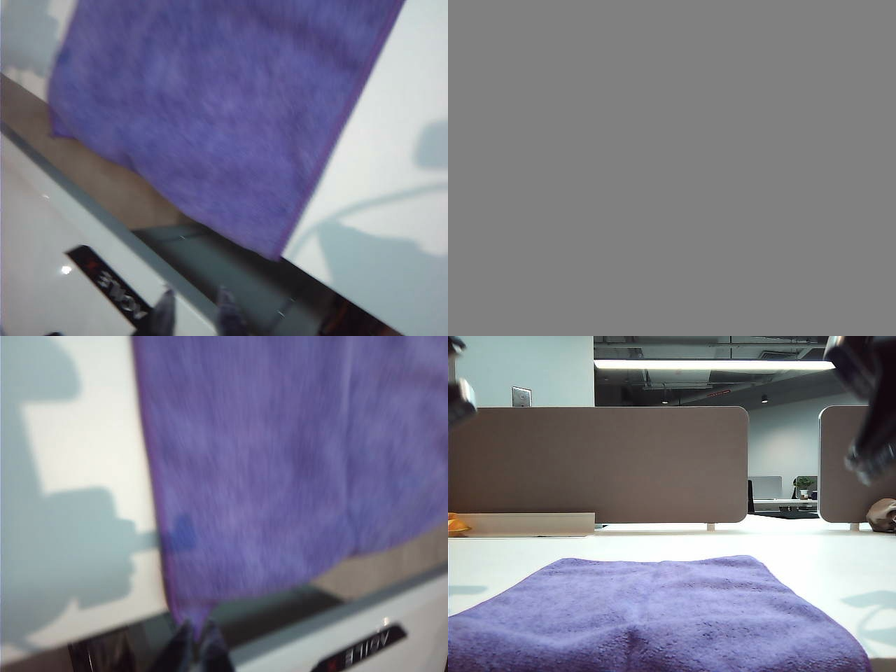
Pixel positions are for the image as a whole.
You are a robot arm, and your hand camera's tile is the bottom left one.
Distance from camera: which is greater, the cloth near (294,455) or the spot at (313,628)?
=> the spot at (313,628)
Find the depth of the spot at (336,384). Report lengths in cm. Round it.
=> approx. 22 cm
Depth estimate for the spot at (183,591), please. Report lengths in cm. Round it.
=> approx. 19 cm
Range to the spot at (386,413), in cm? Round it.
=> approx. 25 cm
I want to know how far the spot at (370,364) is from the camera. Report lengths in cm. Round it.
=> approx. 23 cm
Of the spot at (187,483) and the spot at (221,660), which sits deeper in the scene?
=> the spot at (187,483)
